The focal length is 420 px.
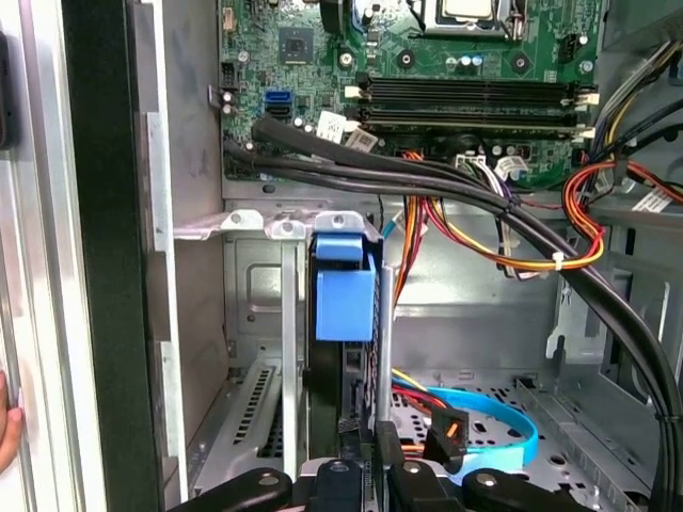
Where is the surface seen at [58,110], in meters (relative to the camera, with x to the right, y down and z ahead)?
(-0.197, -0.104, 0.289)

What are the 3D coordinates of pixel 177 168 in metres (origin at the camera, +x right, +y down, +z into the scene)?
(-0.084, -0.048, 0.215)

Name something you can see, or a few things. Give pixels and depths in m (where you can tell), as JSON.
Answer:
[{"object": "blue flat cable", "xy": [530, 434]}, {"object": "disk", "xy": [344, 291], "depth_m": 0.155}]

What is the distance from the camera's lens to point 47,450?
332 millimetres

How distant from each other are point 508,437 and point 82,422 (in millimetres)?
315

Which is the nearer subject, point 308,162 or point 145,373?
point 145,373

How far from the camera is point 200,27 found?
239 mm

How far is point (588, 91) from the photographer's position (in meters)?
0.265

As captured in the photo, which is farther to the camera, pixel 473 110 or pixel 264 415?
pixel 473 110

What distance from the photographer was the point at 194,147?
0.238m

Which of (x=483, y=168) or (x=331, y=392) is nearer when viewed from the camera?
(x=331, y=392)

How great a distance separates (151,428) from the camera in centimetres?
14.5

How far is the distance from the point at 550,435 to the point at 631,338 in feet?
0.299

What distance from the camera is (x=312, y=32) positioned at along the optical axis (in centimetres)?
26.8

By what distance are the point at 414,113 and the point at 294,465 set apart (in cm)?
21.4

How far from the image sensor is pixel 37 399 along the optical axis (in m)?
0.326

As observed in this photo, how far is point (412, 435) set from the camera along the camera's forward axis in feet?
0.833

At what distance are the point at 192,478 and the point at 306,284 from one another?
0.102 m
